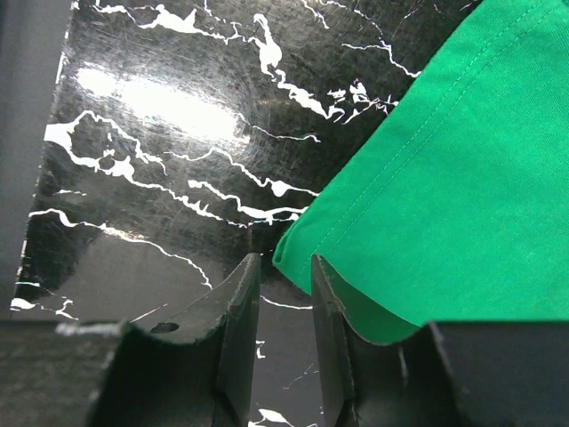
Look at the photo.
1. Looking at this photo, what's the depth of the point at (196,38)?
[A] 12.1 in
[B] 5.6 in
[B] 5.6 in
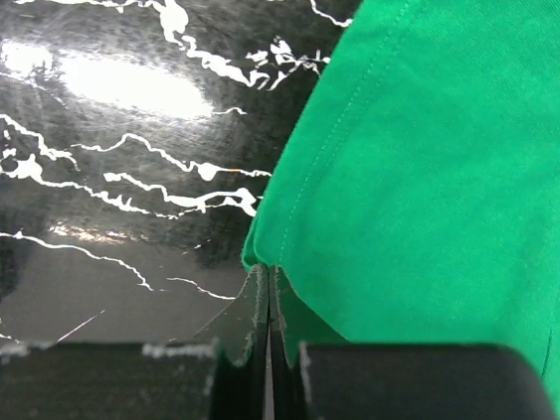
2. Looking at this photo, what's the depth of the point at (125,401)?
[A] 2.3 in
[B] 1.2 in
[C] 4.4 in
[B] 1.2 in
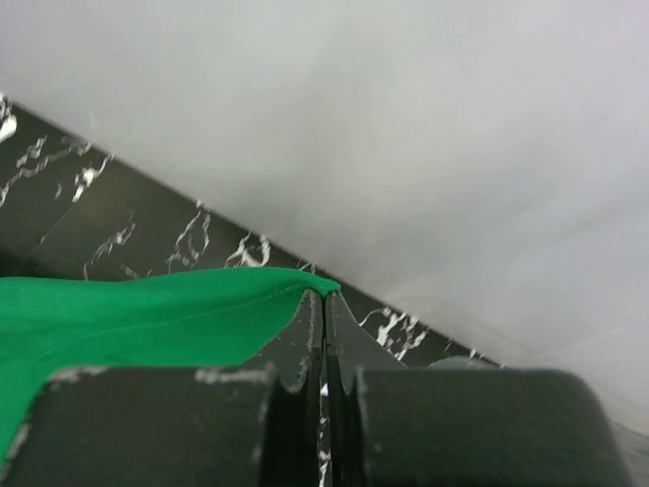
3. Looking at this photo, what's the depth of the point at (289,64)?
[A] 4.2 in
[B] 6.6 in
[B] 6.6 in
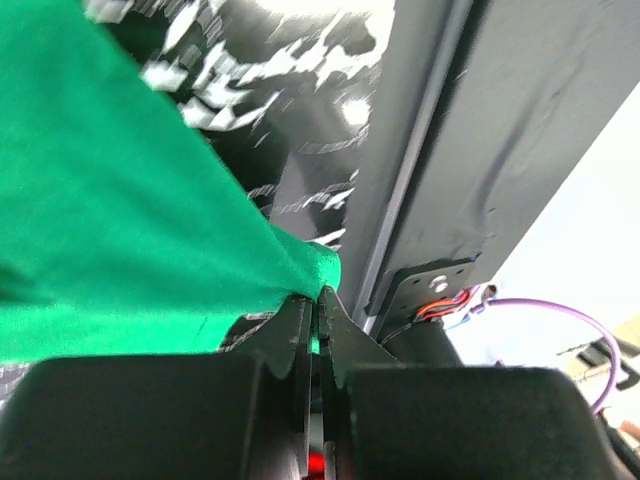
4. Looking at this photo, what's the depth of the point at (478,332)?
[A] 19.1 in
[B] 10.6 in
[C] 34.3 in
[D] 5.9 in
[A] 19.1 in
